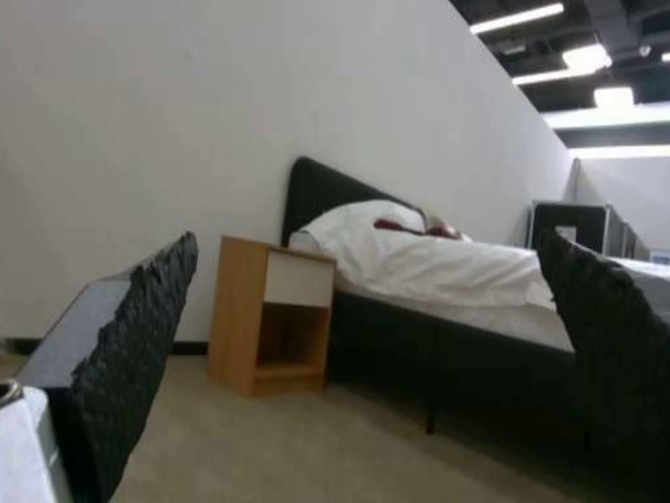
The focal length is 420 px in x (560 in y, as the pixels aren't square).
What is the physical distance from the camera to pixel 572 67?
5.477 meters

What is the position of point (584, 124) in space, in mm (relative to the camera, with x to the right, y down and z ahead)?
(3505, -1330, 5856)

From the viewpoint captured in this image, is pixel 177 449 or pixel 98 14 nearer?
pixel 177 449

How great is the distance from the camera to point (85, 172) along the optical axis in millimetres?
1502

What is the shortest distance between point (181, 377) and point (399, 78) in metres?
1.851

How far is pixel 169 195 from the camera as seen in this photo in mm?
1717

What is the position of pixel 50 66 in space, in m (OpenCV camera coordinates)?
(-0.955, -0.467, 1.406)

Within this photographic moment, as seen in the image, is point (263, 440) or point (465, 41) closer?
point (263, 440)

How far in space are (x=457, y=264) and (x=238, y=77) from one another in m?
1.138

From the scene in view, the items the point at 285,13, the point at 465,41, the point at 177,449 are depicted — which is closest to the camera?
the point at 177,449

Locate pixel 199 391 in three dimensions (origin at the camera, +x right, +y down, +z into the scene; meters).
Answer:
(-0.456, 0.357, 1.425)

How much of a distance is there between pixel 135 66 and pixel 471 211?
8.254ft

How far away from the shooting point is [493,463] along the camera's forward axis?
1325 millimetres

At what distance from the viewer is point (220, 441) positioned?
43.51 inches

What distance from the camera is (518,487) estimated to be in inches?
47.03

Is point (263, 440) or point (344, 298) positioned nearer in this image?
point (263, 440)

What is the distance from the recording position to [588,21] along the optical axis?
5012mm

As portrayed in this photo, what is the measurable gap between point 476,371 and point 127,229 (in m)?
1.327

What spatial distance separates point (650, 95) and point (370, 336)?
19.362 ft

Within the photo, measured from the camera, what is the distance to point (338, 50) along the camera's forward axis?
2.263 metres

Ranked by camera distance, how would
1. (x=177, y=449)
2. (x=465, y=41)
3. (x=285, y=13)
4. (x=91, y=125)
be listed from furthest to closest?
(x=465, y=41)
(x=285, y=13)
(x=91, y=125)
(x=177, y=449)

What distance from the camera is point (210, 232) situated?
1.849 meters

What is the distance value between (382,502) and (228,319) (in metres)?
0.838
